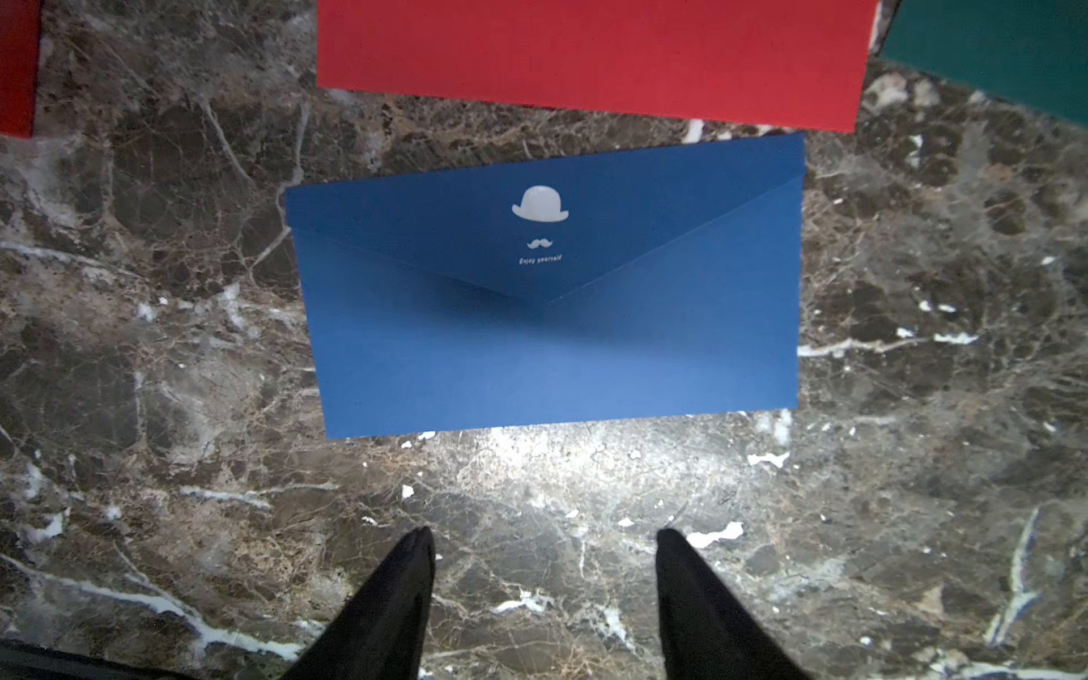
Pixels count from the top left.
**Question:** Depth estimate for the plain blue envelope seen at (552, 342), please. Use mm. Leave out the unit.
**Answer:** 173

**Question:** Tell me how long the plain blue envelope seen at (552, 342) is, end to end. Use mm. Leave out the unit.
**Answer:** 220

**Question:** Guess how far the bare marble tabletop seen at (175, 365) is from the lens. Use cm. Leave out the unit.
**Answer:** 18

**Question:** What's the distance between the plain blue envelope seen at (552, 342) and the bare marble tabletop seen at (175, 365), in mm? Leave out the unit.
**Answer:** 182

